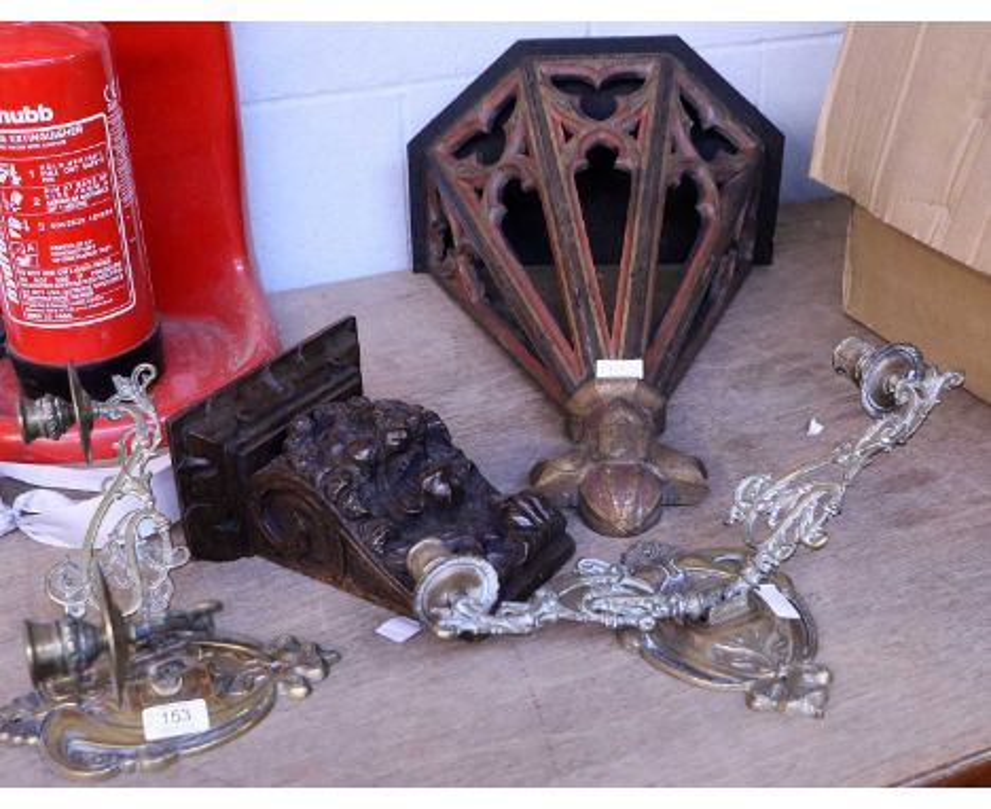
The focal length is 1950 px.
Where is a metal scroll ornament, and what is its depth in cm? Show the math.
Pixel: (710, 583)
Edge pixels: (439, 634), (960, 384)
Apparent span = √((960 − 439)² + (634 − 384)²) = 578 px
True span ≈ 32.9 cm
Distance from the camera = focal length × true span / apparent span = 1950 × 32.9 / 578 = 111.0 cm
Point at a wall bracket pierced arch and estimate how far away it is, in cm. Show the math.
Pixel: (600, 240)
Edge pixels: (583, 41), (625, 532)
Apparent span = √((625 − 583)² + (532 − 41)²) = 493 px
True span ≈ 35.3 cm
Distance from the camera = focal length × true span / apparent span = 1950 × 35.3 / 493 = 139.6 cm
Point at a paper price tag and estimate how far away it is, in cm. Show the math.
Pixel: (174, 718)
Edge pixels: (145, 725), (208, 712)
Apparent span = √((208 − 145)² + (725 − 712)²) = 64 px
True span ≈ 3.5 cm
Distance from the camera = focal length × true span / apparent span = 1950 × 3.5 / 64 = 106.6 cm
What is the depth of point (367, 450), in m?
1.131
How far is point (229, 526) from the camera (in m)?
1.169
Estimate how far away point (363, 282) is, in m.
1.507
